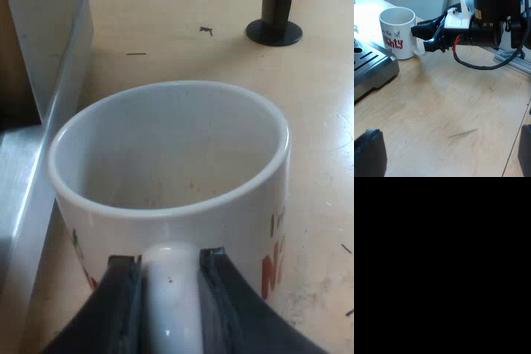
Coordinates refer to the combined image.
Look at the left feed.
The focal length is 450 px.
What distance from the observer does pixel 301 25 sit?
438 millimetres

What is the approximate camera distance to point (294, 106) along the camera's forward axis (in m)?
0.339

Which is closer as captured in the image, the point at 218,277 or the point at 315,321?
the point at 218,277

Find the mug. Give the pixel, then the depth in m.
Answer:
(168,170), 0.197 m

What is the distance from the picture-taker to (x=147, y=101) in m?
0.183

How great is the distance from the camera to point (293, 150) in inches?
11.94

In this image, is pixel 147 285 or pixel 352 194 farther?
pixel 352 194

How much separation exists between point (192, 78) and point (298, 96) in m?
0.085

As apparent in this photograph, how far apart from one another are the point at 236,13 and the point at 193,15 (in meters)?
0.043

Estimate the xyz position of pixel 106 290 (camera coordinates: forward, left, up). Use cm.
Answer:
(8.9, 1.4, -2.3)

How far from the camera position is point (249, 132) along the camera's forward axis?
0.175 m

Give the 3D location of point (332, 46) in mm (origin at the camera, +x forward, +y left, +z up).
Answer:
(406, -137, 115)

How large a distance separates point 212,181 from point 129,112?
0.046 meters

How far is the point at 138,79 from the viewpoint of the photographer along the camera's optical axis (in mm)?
369

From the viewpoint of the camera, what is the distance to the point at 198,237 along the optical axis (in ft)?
0.434

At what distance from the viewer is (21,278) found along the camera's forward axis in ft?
0.617

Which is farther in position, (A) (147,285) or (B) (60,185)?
(B) (60,185)

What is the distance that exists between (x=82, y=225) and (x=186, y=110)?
68mm
